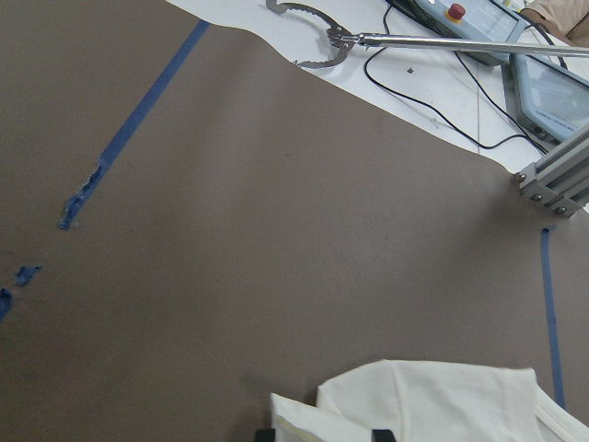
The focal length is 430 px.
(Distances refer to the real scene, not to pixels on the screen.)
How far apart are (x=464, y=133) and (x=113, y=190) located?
564mm

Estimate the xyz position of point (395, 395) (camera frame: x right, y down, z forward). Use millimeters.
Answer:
(67, 115, 286)

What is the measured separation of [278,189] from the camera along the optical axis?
1.140 feet

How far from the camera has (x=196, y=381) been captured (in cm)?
25.4

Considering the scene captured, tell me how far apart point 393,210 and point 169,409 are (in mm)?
242

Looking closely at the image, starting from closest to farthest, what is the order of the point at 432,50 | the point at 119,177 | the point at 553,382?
the point at 119,177, the point at 553,382, the point at 432,50

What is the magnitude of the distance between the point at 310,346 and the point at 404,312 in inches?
3.40

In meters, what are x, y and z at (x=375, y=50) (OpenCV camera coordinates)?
(0.134, -0.288, 0.710)

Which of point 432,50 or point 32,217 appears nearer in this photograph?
point 32,217

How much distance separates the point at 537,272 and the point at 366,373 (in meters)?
0.23

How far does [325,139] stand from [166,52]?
0.16 meters

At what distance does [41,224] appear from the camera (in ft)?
0.88

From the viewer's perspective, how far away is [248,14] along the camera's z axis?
62.6 cm

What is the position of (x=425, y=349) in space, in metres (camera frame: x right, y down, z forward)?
(0.098, 0.095, 0.322)

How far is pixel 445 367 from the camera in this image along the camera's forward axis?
0.31 meters

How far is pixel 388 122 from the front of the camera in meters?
0.44

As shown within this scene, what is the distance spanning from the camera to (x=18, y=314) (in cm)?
23.8

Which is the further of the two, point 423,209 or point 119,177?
point 423,209

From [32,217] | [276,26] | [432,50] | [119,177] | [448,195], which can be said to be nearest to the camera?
[32,217]

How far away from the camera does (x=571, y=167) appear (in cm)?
41.7

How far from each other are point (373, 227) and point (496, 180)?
18.4 centimetres

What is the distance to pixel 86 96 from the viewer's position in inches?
12.79

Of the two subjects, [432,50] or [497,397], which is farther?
[432,50]
